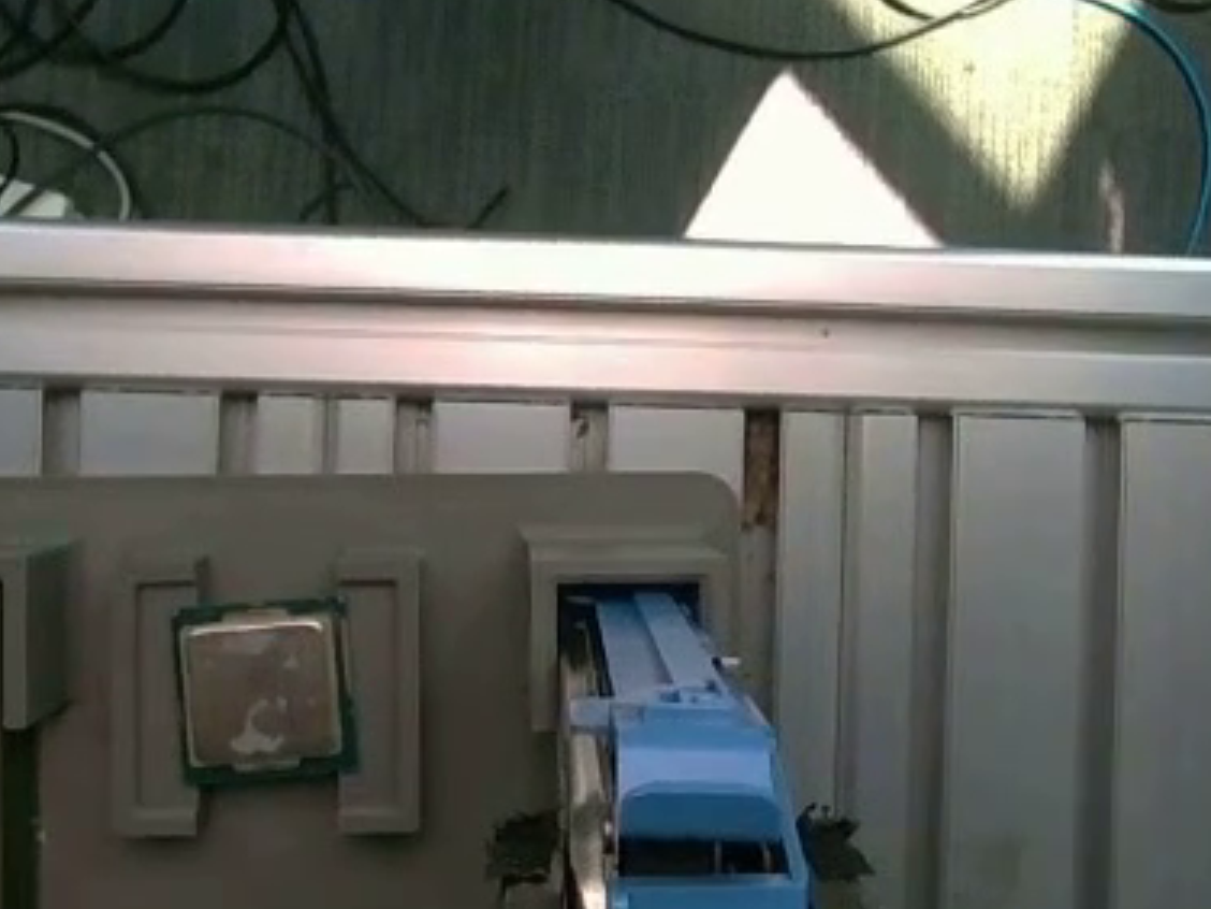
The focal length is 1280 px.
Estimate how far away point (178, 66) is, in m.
1.123
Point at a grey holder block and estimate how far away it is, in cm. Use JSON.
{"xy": [40, 630], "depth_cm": 26.1}
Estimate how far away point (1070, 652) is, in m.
0.294
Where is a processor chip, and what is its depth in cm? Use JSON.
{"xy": [265, 697], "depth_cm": 26.7}
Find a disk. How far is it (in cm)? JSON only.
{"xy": [681, 830], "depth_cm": 13.8}
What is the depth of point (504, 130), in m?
1.125
